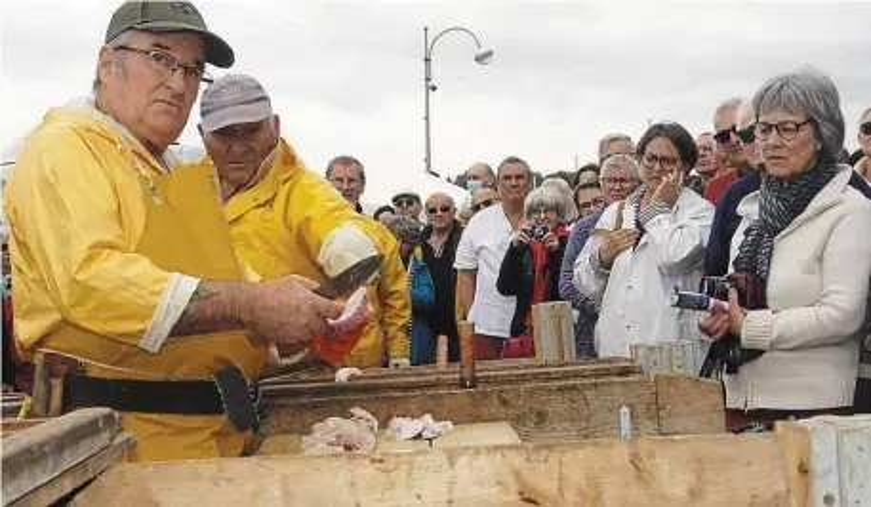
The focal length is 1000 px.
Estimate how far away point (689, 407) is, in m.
3.32
